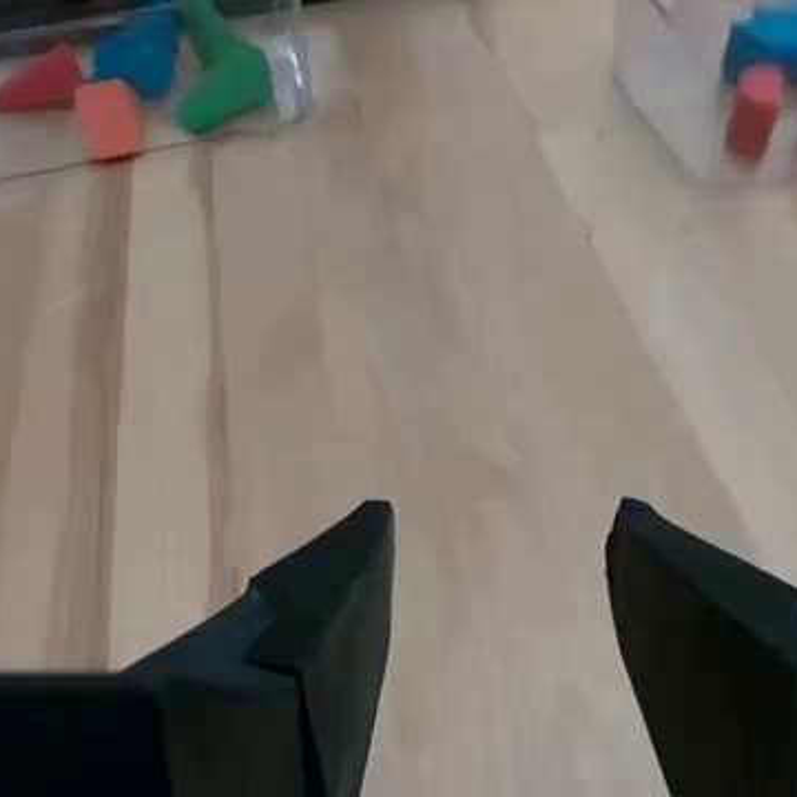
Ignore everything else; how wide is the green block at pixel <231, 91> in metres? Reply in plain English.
The estimated width of the green block at pixel <231, 91> is 0.035 meters.
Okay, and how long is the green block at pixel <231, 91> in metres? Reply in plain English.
At its longest, the green block at pixel <231, 91> measures roughly 0.058 meters.
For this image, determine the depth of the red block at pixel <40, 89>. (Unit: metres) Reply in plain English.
The depth of the red block at pixel <40, 89> is 0.411 meters.
